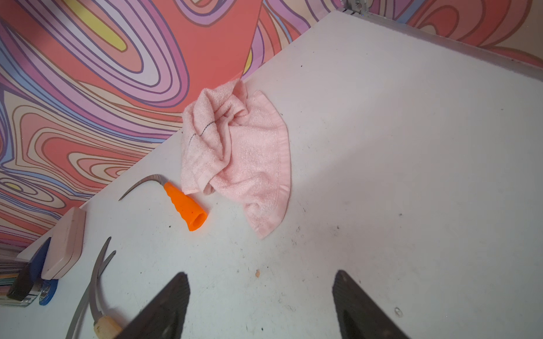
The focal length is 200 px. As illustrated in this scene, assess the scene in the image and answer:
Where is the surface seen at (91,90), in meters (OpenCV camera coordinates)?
(-0.394, -0.162, 0.409)

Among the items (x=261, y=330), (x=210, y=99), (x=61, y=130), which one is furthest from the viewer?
(x=61, y=130)

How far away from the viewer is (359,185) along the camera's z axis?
0.705 ft

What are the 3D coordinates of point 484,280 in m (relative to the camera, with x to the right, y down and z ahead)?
(0.148, 0.072, 0.144)

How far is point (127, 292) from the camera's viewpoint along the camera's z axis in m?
0.290

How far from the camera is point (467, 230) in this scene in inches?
6.30

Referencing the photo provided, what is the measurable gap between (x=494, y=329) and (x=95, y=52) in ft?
2.068

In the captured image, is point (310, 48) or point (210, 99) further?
point (310, 48)

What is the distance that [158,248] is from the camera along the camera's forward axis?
0.307 m

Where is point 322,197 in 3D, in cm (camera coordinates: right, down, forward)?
(5.7, 3.0, 22.7)

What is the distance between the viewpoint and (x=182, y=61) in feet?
1.397

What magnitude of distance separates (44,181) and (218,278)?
2.035ft

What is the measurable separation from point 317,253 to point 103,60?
1.701 ft

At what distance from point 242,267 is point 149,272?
16.8cm

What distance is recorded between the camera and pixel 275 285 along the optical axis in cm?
20.1

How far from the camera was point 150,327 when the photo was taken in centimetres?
6.1

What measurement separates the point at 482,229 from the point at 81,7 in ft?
2.005

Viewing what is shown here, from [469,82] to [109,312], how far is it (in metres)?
0.546

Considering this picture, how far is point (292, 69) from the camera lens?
38.3cm

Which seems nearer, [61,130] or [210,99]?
[210,99]

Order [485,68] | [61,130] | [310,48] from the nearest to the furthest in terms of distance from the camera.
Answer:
[485,68] < [310,48] < [61,130]

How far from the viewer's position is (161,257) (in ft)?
0.961

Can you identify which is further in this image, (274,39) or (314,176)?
(274,39)
